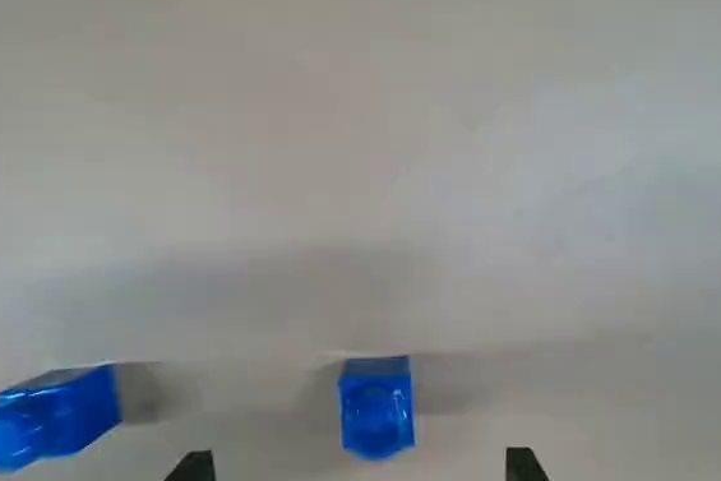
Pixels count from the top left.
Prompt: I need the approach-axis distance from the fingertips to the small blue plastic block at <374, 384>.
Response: Still 7.3 centimeters.

